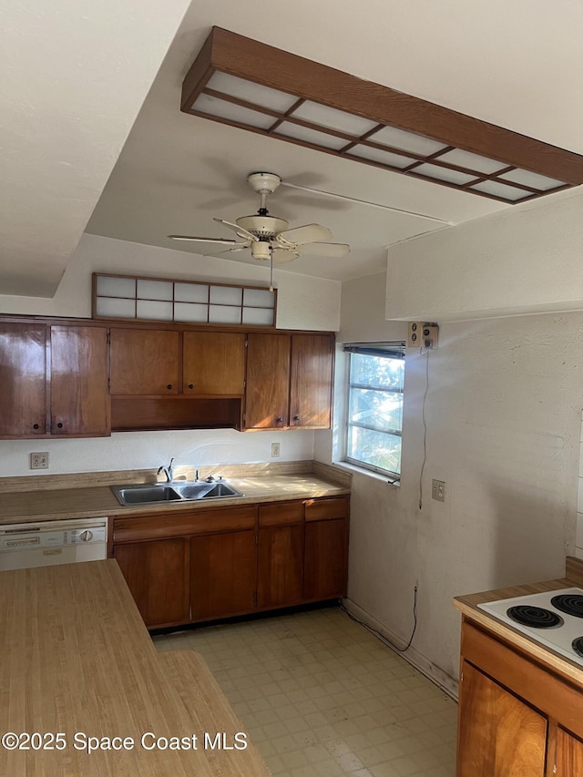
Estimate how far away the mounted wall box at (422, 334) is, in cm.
336.7
